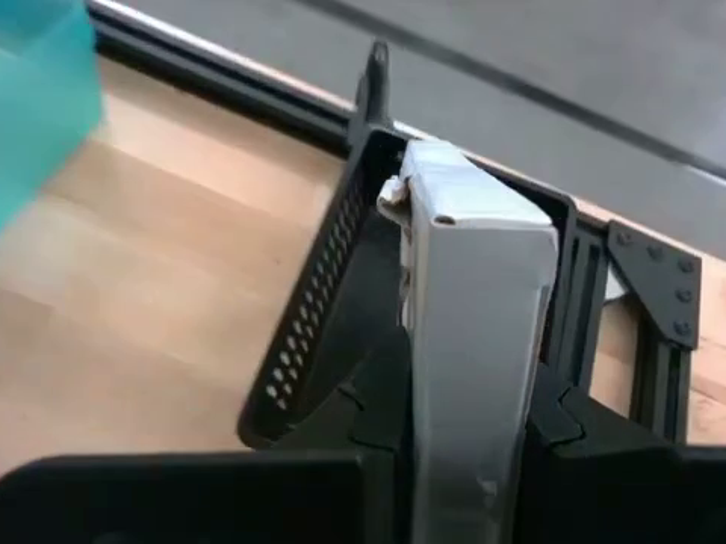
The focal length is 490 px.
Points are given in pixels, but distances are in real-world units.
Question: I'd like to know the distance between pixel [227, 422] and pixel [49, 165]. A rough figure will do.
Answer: 16 cm

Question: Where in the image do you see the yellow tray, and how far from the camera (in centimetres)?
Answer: I can't see the yellow tray here.

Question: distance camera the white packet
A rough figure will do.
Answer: 6 cm

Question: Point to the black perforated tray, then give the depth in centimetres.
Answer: [316, 309], 23 cm

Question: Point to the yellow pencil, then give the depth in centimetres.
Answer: I can't tell, because I don't see any yellow pencil.

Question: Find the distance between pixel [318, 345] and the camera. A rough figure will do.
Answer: 23 cm

